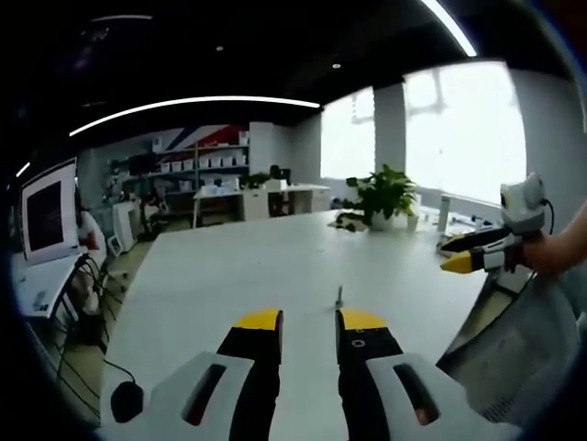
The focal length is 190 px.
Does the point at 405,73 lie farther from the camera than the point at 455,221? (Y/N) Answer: Y
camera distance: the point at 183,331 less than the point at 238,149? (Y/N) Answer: Y
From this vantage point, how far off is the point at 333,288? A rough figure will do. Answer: That's 0.5 meters.
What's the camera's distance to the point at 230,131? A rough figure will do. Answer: It's roughly 5.1 meters from the lens.
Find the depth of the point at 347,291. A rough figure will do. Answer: Maybe 0.5 meters.
